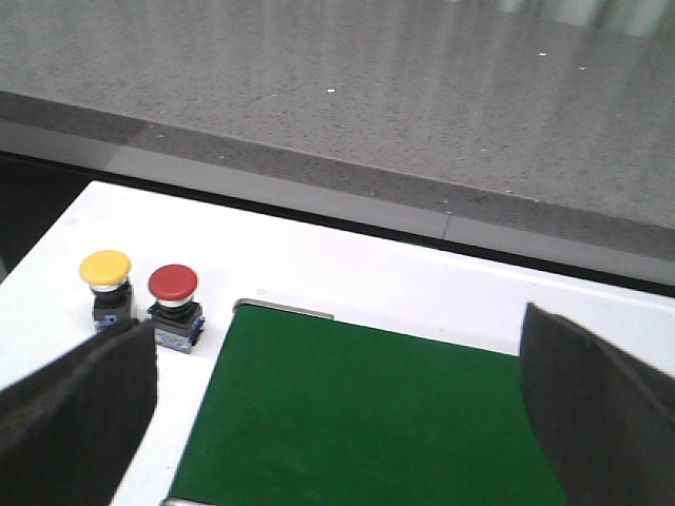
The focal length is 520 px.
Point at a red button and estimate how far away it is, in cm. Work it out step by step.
Location: (172, 281)
Edge pixels: (149, 282), (197, 282)
Span in the image = 197 - 149 = 48 px
Real span ~ 3.8 cm
Distance from the camera = focal length * real span / span in the image = 520 * 3.8 / 48 = 41.2 cm
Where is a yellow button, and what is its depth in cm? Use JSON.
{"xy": [103, 268], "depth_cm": 41.9}
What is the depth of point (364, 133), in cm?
58.8
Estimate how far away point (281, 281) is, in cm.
52.9
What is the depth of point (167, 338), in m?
0.448
